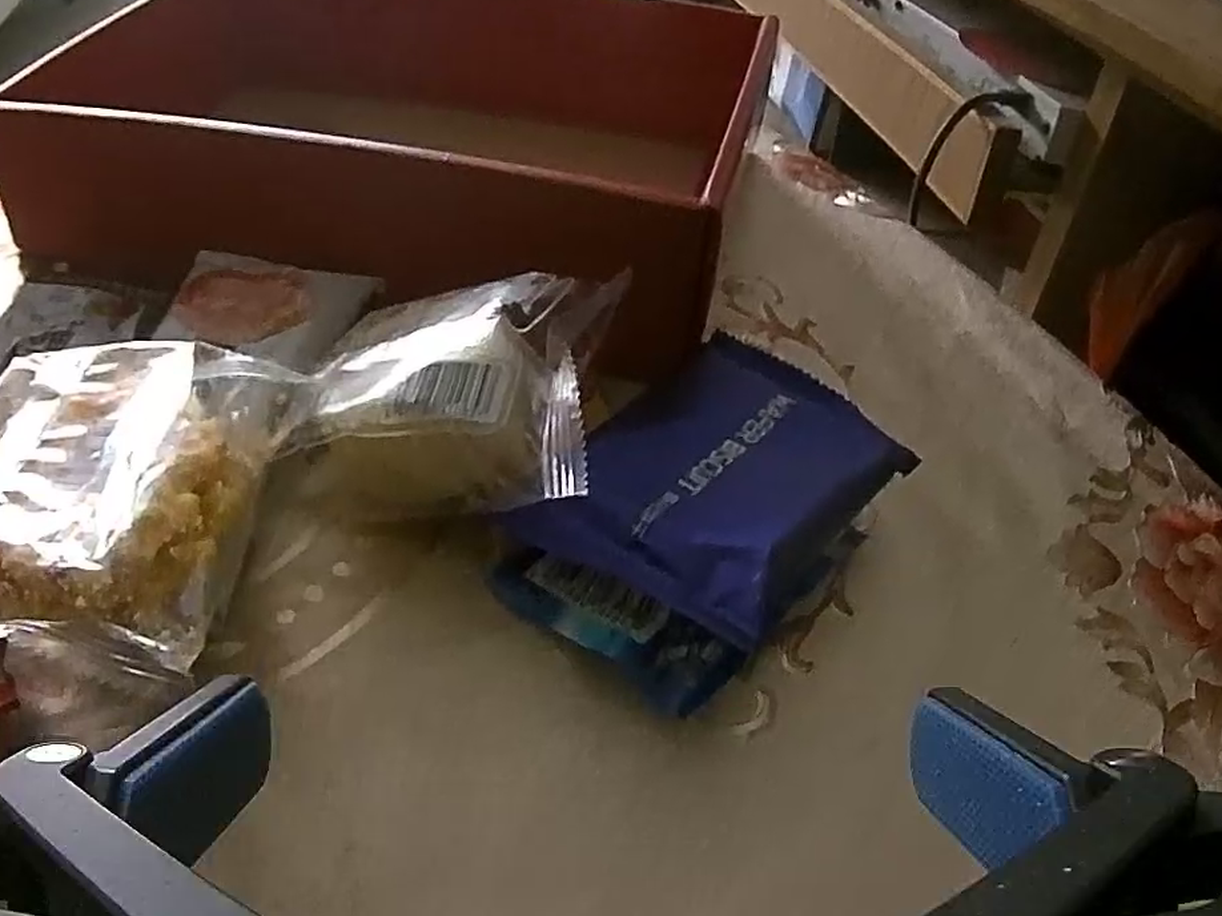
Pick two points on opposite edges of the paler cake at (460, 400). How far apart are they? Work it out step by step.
Actual size ≈ 6.0 cm
Edge pixels: (452, 291), (470, 513)
Size in pixels = sqrt((470 - 452)^2 + (513 - 291)^2) = 223 px
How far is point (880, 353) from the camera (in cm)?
34.1
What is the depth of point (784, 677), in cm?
24.6
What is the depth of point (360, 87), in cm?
45.2
